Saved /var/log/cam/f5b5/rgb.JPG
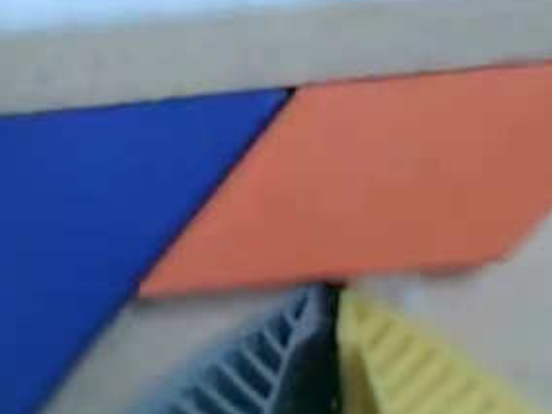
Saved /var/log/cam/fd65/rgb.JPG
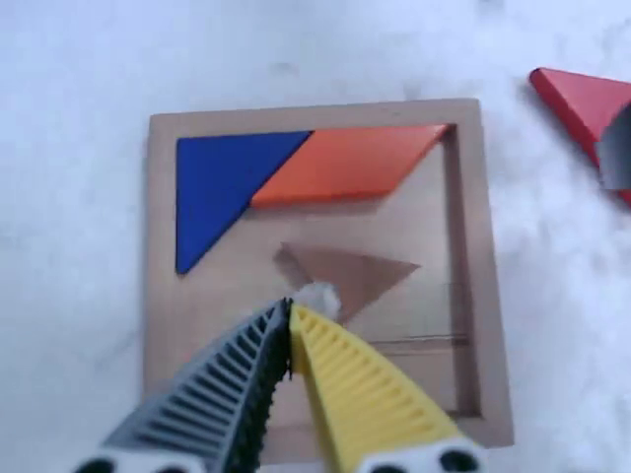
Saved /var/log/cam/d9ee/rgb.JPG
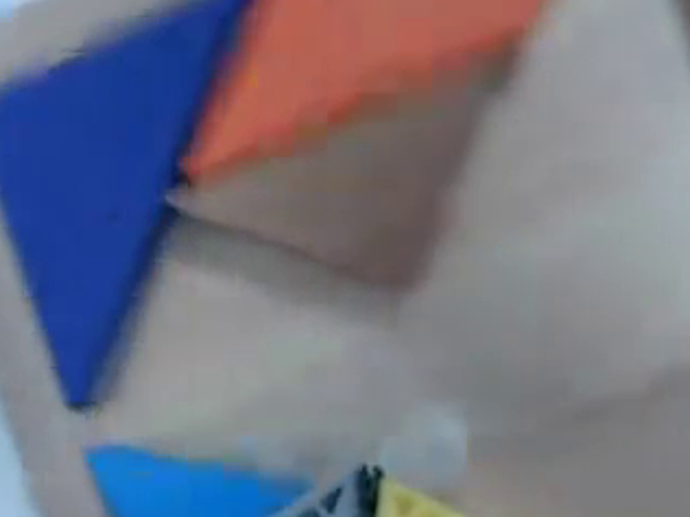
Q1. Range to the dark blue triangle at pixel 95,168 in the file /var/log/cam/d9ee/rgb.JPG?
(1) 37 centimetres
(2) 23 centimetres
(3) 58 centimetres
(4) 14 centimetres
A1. 4

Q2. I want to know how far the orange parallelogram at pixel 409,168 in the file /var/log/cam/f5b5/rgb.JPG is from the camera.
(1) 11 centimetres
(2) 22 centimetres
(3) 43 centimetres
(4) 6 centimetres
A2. 1

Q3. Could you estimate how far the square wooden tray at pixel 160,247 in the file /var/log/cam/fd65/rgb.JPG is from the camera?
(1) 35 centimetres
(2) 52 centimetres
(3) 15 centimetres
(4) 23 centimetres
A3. 3

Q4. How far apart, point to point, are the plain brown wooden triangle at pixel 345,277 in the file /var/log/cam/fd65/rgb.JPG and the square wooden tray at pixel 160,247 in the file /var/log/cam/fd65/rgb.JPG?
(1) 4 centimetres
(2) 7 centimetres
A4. 2

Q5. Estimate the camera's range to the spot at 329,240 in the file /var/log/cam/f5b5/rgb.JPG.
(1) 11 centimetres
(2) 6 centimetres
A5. 1

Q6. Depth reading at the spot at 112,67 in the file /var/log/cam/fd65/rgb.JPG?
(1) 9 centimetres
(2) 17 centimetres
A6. 2

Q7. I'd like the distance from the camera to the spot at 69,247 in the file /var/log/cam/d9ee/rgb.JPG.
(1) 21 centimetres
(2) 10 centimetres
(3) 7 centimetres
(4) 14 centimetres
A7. 4

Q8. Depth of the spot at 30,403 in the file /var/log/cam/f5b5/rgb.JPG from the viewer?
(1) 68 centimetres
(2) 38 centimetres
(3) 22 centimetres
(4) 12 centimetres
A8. 4

